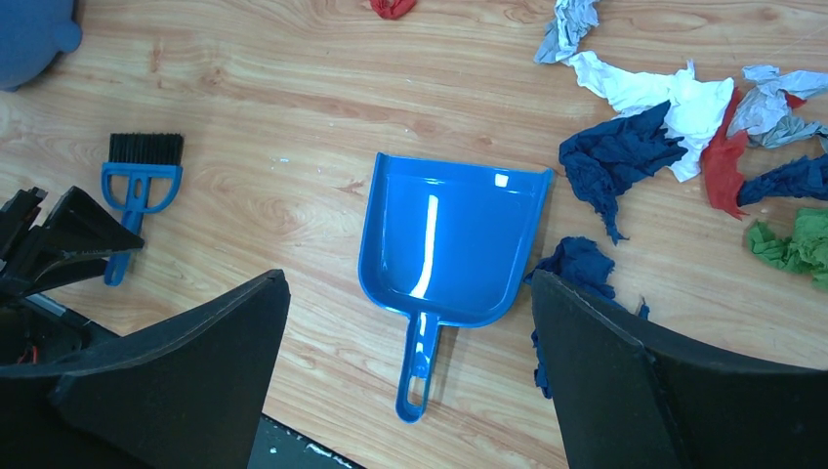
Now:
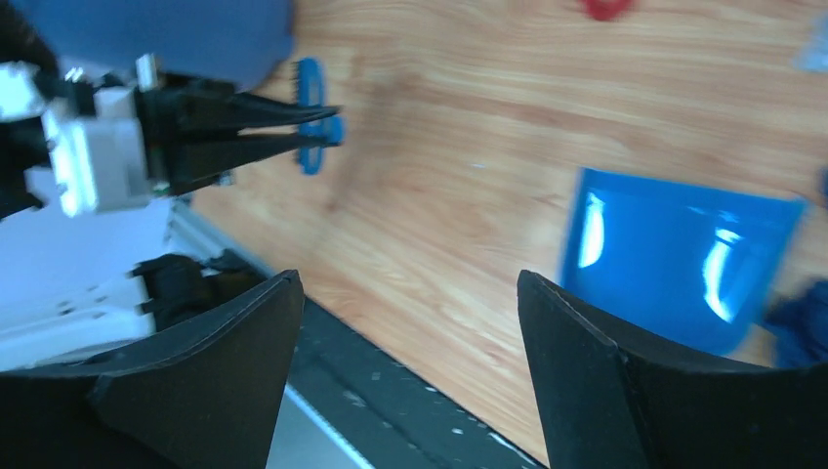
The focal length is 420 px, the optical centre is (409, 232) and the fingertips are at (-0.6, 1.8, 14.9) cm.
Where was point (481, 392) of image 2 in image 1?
[296, 400]
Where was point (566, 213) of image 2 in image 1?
[367, 200]
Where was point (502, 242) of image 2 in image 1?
[310, 236]
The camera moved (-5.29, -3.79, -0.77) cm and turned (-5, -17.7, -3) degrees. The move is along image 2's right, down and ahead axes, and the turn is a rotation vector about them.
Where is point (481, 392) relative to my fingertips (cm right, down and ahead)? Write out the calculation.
In image 1: (296, 400)
Lens distortion: small
With the camera's turn undone = (296, 400) rotated by (5, 17.7, 3) degrees = (423, 351)
Shift in x = 423 - 481 = -58 px
Pixels from centre = 423 - 409 = 14 px
Depth = (focal length · move right - pixels from centre · move ahead) / shift = (420 · (-5.29) - 14 · (-0.77)) / (-58) = (-2221.8 - (-10.78)) / (-58) = -2211.02 / (-58) = 38.1 cm
Right of the camera = (x - centre x) · depth / focal length = (481 - 409) · 38.1 / 420 = 6.5 cm
Down from the camera = (y - centre y) · depth / focal length = (392 - 232) · 38.1 / 420 = 14.5 cm
From the fingertips = (right, down, depth) - fingertips = (6.5, 14.5, 38.1) - (-0.6, 1.8, 14.9) = (7.1, 12.7, 23.2) cm
Between the fingers? no
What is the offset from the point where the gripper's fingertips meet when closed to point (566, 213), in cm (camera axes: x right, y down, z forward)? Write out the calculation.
In image 1: (367, 200)
Lens distortion: small
With the camera's turn undone = (367, 200) rotated by (5, 17.7, 3) degrees = (501, 163)
Shift in x = 501 - 566 = -65 px
Pixels from centre = 501 - 409 = 92 px
Depth = (focal length · move right - pixels from centre · move ahead) / shift = (420 · (-5.29) - 92 · (-0.77)) / (-65) = (-2221.8 - (-70.84)) / (-65) = -2150.96 / (-65) = 33.1 cm
Right of the camera = (x - centre x) · depth / focal length = (566 - 409) · 33.1 / 420 = 12.4 cm
Down from the camera = (y - centre y) · depth / focal length = (213 - 232) · 33.1 / 420 = -1.5 cm
From the fingertips = (right, down, depth) - fingertips = (12.4, -1.5, 33.1) - (-0.6, 1.8, 14.9) = (13.0, -3.3, 18.2) cm
Between the fingers? no
